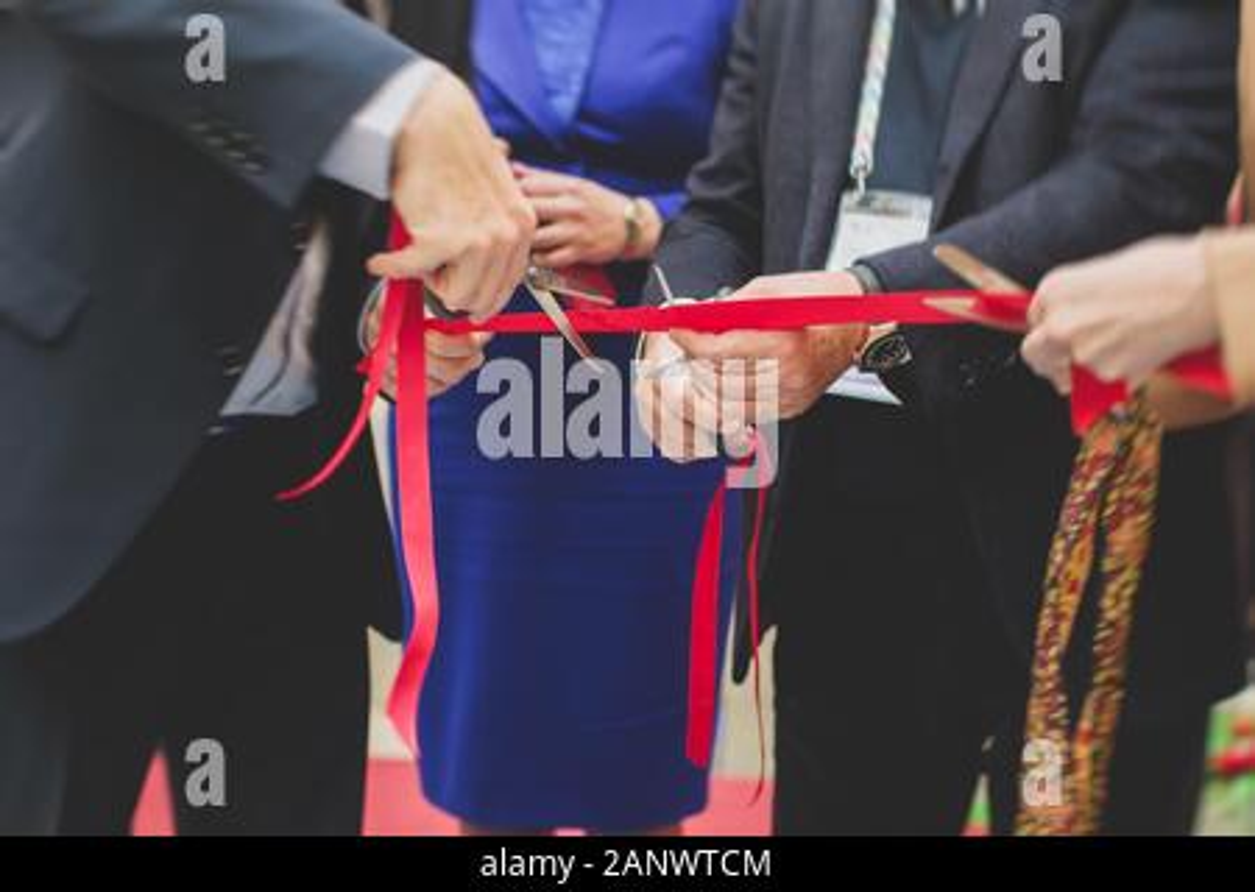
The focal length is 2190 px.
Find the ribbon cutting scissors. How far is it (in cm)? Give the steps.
Location: (539, 294)
Edge pixels: (375, 291), (612, 305)
Apparent size = sqrt((612 - 375)**2 + (305 - 291)**2) = 237 px
Actual size ~ 19.0 cm
Distance from the camera = focal length * actual size / apparent size = 2190 * 19.0 / 237 = 175.6 cm
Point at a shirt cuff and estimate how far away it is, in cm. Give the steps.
Location: (377, 132)
Edge pixels: (347, 185), (422, 59)
Apparent size = sqrt((422 - 347)**2 + (185 - 59)**2) = 147 px
Actual size ~ 10.7 cm
Distance from the camera = focal length * actual size / apparent size = 2190 * 10.7 / 147 = 159.4 cm
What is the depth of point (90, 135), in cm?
169.3
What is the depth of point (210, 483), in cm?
189.5
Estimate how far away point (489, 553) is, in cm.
207.5
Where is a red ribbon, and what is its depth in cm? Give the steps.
Location: (681, 316)
Edge pixels: (288, 491), (1217, 358)
Apparent size = sqrt((1217 - 288)**2 + (491 - 358)**2) = 938 px
Actual size ~ 73.1 cm
Distance from the camera = focal length * actual size / apparent size = 2190 * 73.1 / 938 = 170.7 cm
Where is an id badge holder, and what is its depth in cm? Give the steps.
Location: (868, 241)
Edge pixels: (857, 397), (882, 190)
Apparent size = sqrt((882 - 857)**2 + (397 - 190)**2) = 209 px
Actual size ~ 17.0 cm
Distance from the camera = focal length * actual size / apparent size = 2190 * 17.0 / 209 = 178.1 cm
